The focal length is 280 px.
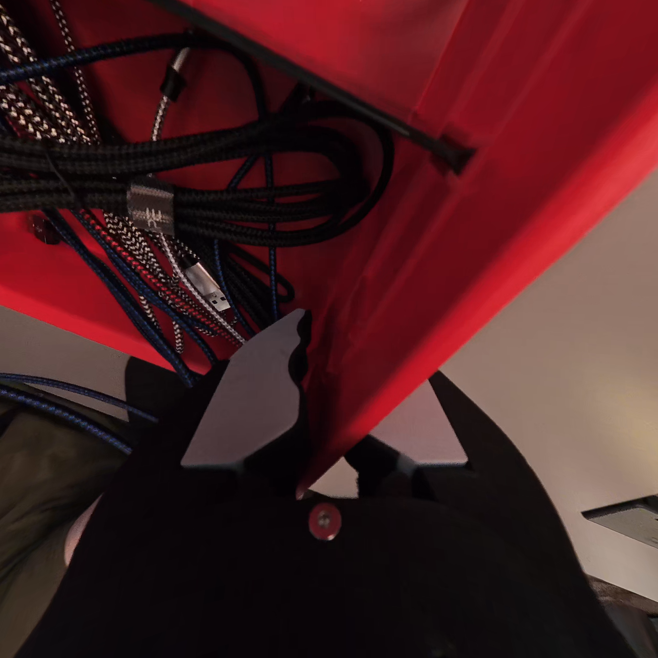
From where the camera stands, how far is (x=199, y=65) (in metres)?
0.107

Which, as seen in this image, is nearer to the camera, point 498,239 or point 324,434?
point 498,239

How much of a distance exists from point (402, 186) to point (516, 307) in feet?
0.339

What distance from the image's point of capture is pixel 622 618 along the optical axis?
250.9 cm

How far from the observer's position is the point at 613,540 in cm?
34.9

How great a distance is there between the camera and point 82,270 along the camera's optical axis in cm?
16.9

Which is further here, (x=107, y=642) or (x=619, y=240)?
(x=619, y=240)

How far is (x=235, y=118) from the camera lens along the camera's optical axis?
11.5 centimetres

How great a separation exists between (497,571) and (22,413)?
1.699 feet

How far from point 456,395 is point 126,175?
135 mm

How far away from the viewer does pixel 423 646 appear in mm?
37

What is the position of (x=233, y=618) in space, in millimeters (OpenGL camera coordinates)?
(-14, -42, -40)

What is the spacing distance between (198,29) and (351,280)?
4.03 inches

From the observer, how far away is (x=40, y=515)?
1.029ft

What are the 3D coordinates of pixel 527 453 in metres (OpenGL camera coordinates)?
(0.169, -0.106, -0.234)

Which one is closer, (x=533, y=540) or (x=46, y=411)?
(x=533, y=540)

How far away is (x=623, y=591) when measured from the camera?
2.312 metres

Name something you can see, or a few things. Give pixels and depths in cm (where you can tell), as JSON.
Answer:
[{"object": "tangled braided cables", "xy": [220, 199]}, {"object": "red fabric bin", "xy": [463, 178], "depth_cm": 5.8}]
